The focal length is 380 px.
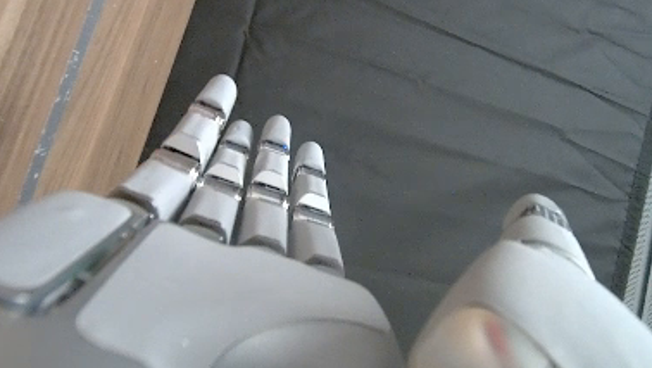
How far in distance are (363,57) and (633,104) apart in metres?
0.539

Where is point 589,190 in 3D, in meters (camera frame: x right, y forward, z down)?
(0.477, 0.717, 0.009)

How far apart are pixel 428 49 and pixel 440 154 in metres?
0.162

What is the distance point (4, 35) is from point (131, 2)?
0.158 meters

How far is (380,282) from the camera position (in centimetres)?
62.5

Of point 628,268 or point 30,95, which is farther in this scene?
point 628,268

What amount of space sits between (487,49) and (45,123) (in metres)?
0.639

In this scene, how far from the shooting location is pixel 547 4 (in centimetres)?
67.8

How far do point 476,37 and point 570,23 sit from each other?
7.63 inches

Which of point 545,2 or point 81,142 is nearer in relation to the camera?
point 81,142

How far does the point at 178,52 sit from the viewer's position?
53.0 cm

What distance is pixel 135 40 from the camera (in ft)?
1.178

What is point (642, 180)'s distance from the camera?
29.37 inches

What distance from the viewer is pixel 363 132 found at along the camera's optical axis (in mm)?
604

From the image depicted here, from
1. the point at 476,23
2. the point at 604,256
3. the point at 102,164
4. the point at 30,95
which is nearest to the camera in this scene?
the point at 30,95

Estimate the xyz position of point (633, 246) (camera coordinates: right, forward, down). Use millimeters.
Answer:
(575, 747, 105)

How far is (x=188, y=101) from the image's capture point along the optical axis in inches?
21.13

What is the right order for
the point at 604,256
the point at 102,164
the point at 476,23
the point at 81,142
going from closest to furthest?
the point at 81,142
the point at 102,164
the point at 476,23
the point at 604,256

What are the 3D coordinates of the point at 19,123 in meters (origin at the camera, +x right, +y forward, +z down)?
(-0.184, 0.222, -0.034)

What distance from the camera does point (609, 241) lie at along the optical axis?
734 mm

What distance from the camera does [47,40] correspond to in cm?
22.1

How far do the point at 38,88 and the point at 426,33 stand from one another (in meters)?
0.552

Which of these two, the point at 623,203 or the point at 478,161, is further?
the point at 623,203
